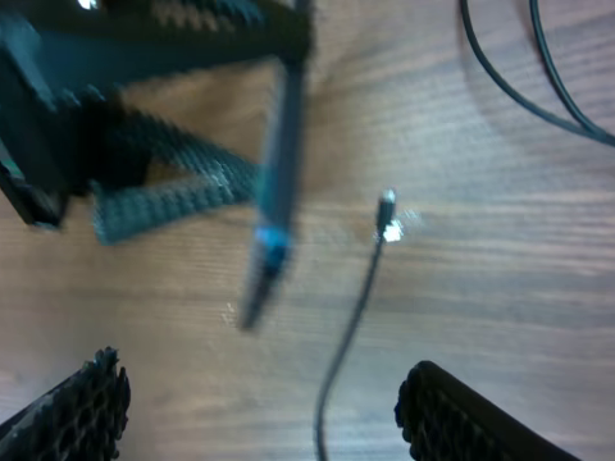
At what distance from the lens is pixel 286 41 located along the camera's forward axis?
12.1 centimetres

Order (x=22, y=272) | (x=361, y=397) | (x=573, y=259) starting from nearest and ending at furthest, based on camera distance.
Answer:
(x=573, y=259), (x=361, y=397), (x=22, y=272)

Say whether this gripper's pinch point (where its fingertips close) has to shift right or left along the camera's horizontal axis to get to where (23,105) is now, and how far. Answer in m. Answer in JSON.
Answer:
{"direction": "left", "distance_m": 0.069}

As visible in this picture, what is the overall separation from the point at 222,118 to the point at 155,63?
0.25 meters

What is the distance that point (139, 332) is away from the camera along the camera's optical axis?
374mm

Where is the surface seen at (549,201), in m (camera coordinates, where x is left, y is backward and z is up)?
(-0.163, -0.295, 0.020)

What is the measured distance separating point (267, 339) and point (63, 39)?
28.7 cm

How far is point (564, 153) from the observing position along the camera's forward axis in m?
0.29

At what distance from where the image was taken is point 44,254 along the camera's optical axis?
15.73 inches

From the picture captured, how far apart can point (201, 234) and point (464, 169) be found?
216 millimetres

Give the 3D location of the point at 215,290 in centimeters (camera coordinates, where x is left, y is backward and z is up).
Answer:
(8.0, -35.5, -5.2)

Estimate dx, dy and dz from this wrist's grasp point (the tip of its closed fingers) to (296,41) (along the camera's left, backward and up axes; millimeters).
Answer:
(-4, -28, 90)

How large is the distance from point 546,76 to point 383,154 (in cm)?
11.8

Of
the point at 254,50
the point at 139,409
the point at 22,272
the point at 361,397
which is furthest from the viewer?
the point at 22,272

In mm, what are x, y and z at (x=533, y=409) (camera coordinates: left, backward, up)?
(-155, -299, -124)

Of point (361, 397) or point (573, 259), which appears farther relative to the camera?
point (361, 397)

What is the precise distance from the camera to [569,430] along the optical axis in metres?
0.29

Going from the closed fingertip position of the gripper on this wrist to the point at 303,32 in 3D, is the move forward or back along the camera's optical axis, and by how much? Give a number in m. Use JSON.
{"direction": "forward", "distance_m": 0.031}

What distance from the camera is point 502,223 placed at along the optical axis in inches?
11.88

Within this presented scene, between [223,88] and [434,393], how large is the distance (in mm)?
322

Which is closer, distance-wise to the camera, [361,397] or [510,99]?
[510,99]

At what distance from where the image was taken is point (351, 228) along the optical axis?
327mm

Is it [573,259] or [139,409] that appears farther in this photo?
[139,409]

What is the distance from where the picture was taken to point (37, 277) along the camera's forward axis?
40.2 cm

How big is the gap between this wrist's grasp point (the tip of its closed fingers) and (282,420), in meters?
0.28

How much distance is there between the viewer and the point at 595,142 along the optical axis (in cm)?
28.8

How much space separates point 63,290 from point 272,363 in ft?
0.74
